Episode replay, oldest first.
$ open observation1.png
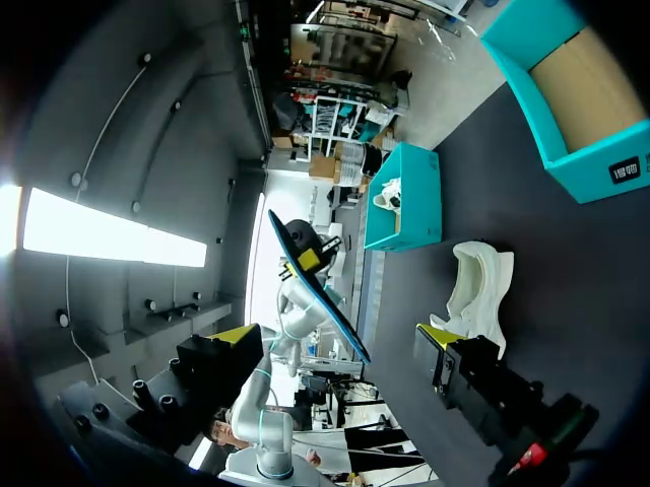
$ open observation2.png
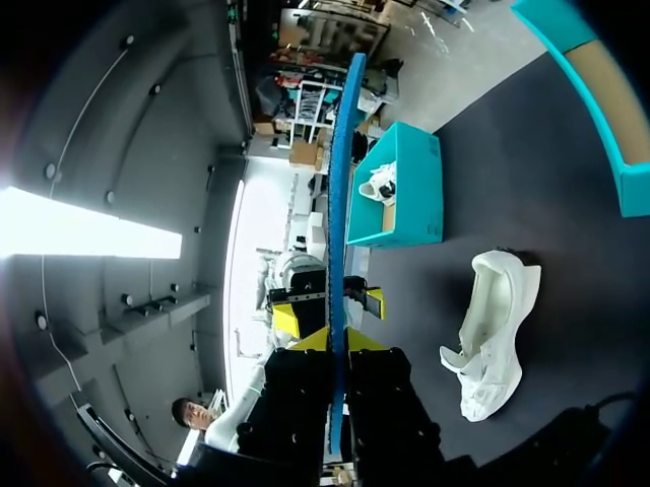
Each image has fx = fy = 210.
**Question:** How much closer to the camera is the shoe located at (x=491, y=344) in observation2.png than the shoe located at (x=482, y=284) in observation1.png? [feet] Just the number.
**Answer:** 0.3

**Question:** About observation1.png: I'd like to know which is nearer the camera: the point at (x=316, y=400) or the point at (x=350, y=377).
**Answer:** point at (x=350, y=377)

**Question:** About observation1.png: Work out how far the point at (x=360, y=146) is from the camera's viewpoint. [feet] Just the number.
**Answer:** 9.7

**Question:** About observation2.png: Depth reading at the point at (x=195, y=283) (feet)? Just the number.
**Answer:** 13.6

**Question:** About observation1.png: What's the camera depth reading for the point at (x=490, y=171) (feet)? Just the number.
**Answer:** 1.2

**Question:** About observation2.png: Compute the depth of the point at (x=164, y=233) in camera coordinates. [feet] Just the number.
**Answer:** 5.4

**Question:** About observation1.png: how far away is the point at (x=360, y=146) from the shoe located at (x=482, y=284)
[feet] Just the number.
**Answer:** 10.2

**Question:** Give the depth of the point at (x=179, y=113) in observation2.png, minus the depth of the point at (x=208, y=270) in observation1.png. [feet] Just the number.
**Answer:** -6.2

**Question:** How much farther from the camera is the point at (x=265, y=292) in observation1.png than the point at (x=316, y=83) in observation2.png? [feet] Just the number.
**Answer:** 7.7

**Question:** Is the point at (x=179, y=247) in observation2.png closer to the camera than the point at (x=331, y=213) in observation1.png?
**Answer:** yes

